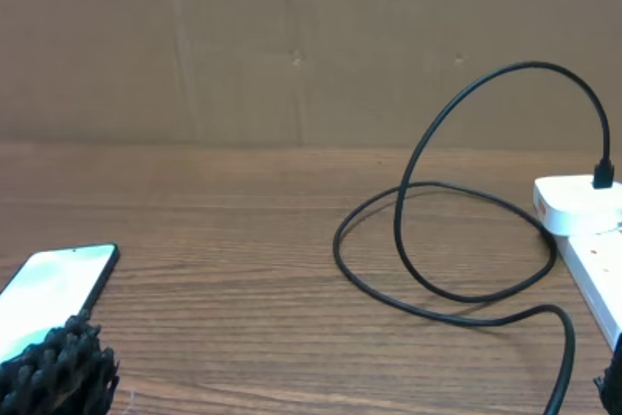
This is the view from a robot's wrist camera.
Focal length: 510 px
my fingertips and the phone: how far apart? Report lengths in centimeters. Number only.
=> 39.2
